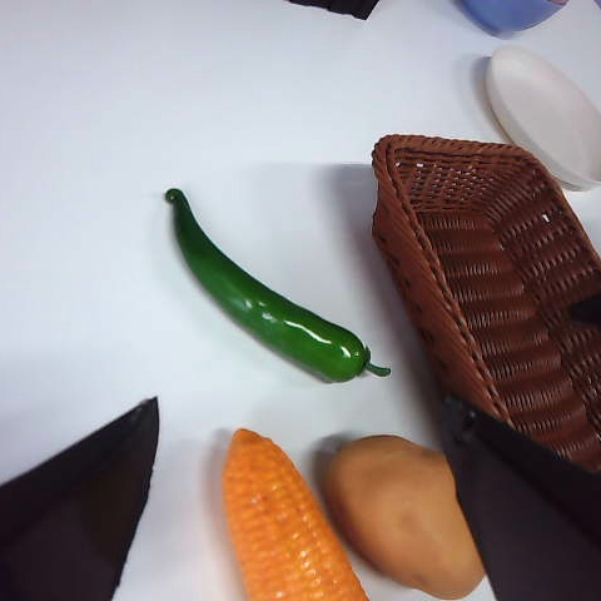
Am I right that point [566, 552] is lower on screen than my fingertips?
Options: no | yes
yes
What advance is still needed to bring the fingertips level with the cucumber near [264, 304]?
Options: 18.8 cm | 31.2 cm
18.8 cm
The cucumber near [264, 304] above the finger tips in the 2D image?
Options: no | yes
yes
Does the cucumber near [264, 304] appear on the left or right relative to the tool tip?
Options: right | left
left
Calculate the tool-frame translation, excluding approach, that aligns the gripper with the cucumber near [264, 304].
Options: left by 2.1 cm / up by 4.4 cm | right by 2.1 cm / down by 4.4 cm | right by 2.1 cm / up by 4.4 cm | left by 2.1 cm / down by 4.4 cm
left by 2.1 cm / down by 4.4 cm
